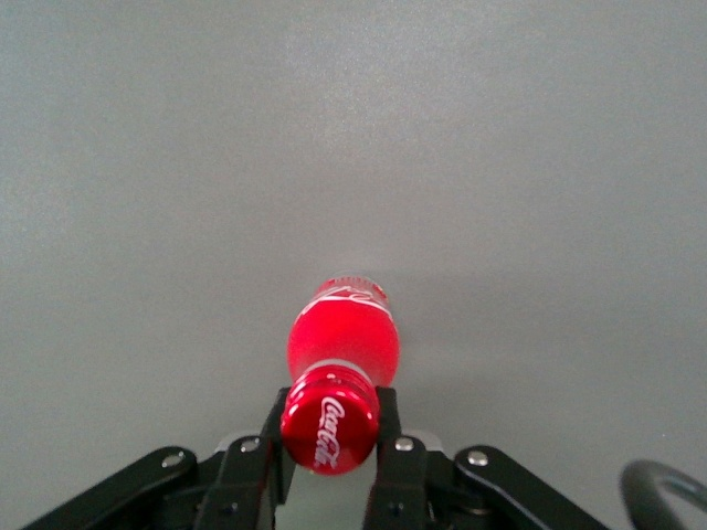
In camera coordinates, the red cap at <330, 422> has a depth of 4.7 inches.
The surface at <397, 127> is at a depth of 11.6 inches.
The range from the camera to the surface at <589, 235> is 11.8 inches.
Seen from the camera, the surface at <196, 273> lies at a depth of 12.0 inches.
